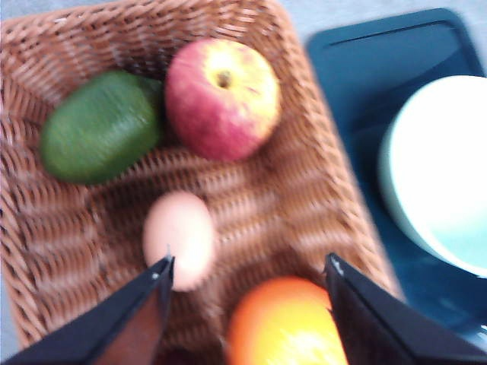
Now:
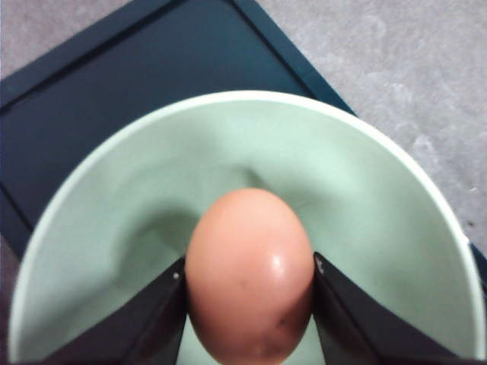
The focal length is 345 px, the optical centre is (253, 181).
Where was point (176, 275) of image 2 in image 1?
on the gripper
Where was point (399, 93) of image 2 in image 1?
out of view
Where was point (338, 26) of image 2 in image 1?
out of view
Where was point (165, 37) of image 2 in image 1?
[426, 41]
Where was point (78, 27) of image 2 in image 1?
[381, 17]
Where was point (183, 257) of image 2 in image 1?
on the gripper
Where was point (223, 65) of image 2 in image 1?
[452, 68]
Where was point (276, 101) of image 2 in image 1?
out of view
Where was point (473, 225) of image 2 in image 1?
out of view
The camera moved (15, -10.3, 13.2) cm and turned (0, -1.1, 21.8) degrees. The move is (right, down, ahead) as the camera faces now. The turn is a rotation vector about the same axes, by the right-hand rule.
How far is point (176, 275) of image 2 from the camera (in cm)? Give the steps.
Same point in image 1: it moves with the camera, so can't triangulate
Estimated depth ~ 10.8 cm
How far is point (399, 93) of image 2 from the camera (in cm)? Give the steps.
Same point in image 1: out of view, so can't triangulate
Estimated depth ~ 18.6 cm
